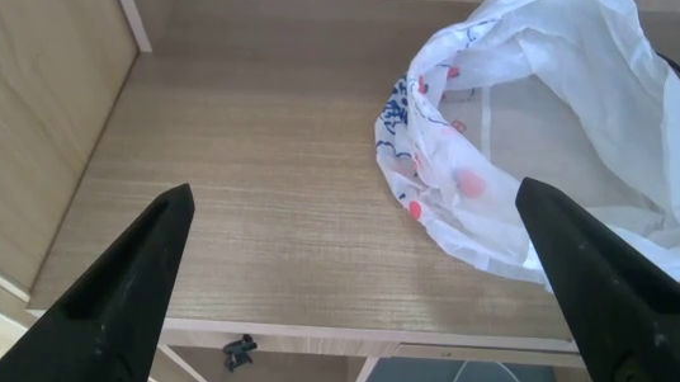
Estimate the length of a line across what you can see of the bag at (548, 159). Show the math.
True size ≈ 23.9 cm
Endpoints: (428, 232), (679, 80)
Size in pixels = √((679 - 428)² + (232 - 80)²) = 293 px
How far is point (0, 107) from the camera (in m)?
0.285
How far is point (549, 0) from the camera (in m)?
0.398
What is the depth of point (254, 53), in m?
0.484
